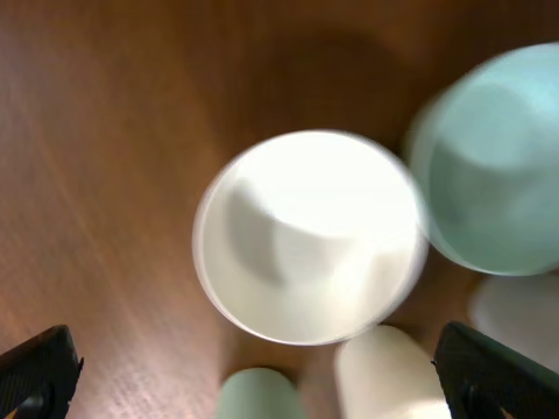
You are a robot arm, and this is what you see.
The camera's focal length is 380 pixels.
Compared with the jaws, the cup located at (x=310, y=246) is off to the right.
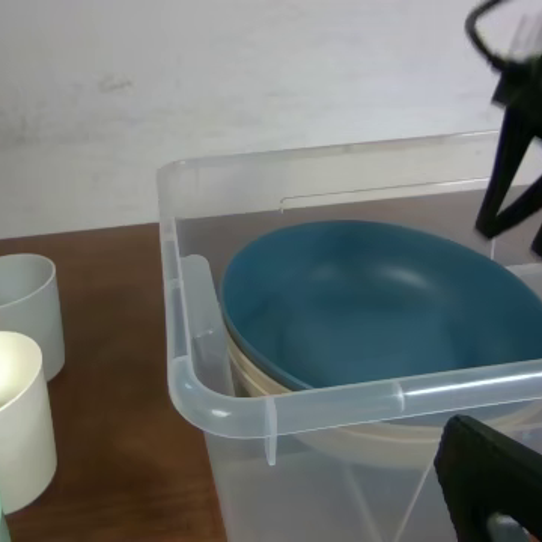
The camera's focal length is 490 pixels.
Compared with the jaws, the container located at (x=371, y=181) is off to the right.
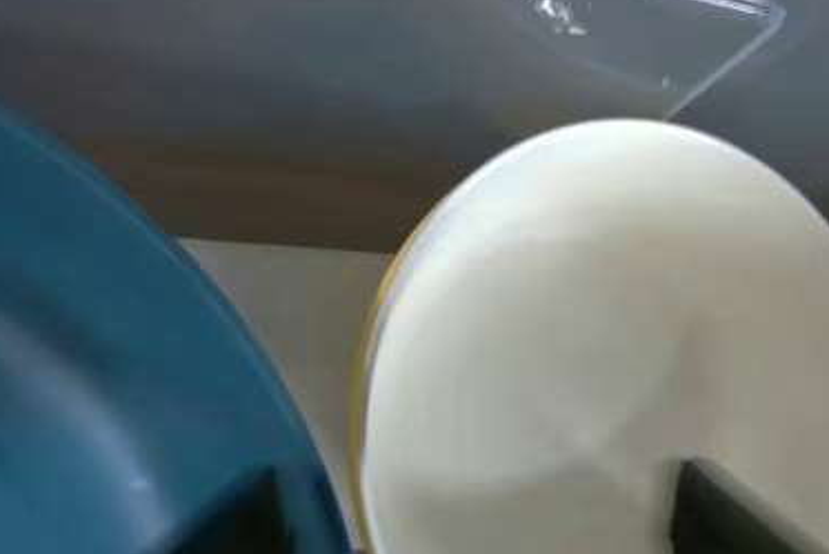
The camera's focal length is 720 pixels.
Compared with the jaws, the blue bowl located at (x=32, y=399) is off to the left.
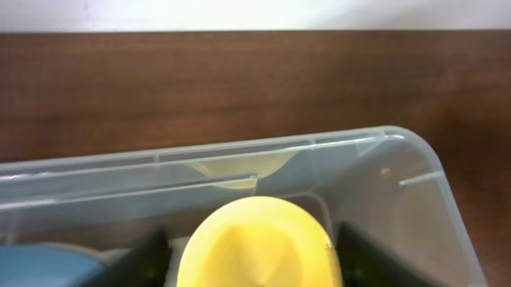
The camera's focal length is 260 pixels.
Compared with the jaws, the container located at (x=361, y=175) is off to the right.
